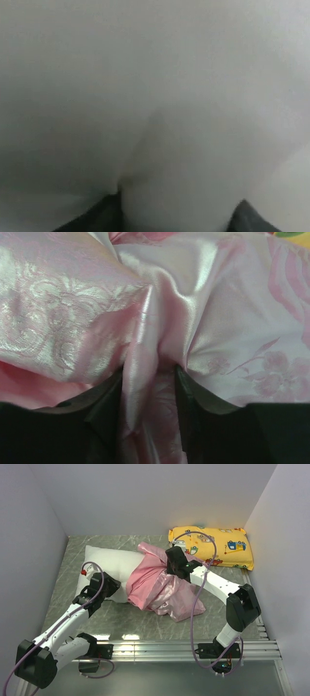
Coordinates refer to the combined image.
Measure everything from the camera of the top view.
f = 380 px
So how far is the pillow located at column 177, row 59 from point column 281, row 128? (in inches)
Answer:
2 inches
Compute the depth of the pillow located at column 177, row 59 in camera coordinates. (in inches)
Answer:
5 inches
Could you check which is nearer to the camera, point column 37, row 14 or point column 281, row 128?
Answer:
point column 37, row 14
Distance from point column 37, row 14 to point column 6, row 94? (in inches)
Answer:
1 inch
At what distance from the camera does point column 34, row 214 appear? (in inches)
Answer:
5 inches
Estimate how far from the lens point column 124, row 76 is. (in inches)
Answer:
5 inches
Please tell me the depth of point column 111, row 130 as seen from the camera. (in inches)
Answer:
5 inches
